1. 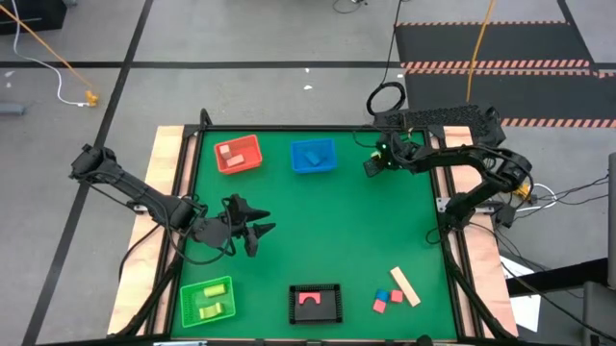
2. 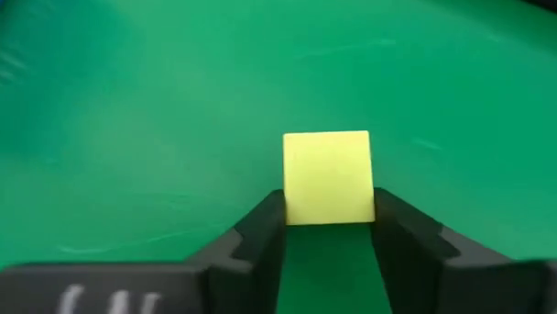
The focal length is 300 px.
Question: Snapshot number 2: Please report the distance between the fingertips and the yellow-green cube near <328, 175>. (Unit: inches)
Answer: 0.8 inches.

